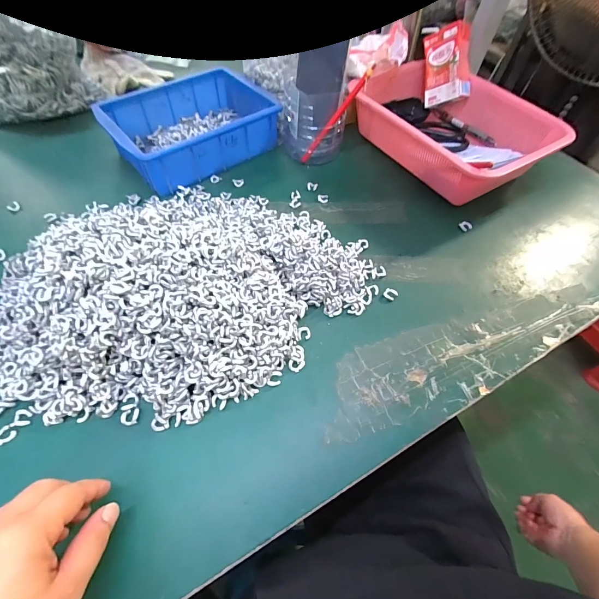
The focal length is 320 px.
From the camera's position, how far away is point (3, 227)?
43.3cm

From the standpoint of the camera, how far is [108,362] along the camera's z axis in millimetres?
311

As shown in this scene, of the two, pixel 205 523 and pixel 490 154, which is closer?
pixel 205 523

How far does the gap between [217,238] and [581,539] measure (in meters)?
0.601

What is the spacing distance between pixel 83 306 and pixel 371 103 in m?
0.478

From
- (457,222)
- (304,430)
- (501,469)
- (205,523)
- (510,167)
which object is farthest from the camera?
(501,469)

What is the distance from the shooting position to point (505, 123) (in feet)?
1.726

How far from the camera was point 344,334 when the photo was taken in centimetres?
36.2

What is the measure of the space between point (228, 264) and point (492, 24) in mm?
559

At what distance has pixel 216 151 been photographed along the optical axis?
484 mm

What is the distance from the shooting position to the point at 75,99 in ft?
1.886

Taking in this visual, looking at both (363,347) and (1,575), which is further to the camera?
(363,347)

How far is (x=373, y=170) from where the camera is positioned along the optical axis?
53.1cm

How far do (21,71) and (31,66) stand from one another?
1.8cm

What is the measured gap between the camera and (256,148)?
0.527m

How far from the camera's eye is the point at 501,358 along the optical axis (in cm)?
35.1

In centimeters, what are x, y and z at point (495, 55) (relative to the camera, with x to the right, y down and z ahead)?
(82.8, -102.8, 135.5)

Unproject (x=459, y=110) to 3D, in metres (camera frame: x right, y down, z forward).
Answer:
(0.285, -0.338, 0.574)

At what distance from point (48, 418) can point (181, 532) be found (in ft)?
0.536

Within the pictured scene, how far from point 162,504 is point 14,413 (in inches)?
6.83

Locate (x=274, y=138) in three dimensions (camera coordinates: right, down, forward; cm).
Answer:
(-4.3, -27.2, 54.1)

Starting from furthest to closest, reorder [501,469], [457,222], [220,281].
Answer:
[501,469] > [457,222] > [220,281]

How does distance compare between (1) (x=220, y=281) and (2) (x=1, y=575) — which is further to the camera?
(1) (x=220, y=281)
